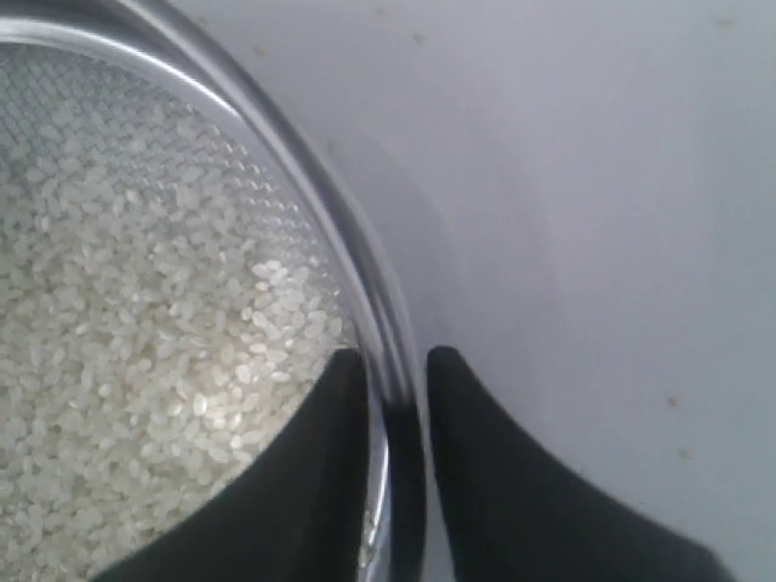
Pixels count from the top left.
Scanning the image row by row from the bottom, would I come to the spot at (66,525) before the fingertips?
Yes.
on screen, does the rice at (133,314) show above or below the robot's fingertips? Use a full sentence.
The rice at (133,314) appears above the robot's fingertips in the frame.
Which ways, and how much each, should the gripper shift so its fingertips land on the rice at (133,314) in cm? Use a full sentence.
The gripper-frame move from the fingertips to the rice at (133,314) is 5.9 cm left, 1.1 cm up and 2.8 cm forward.
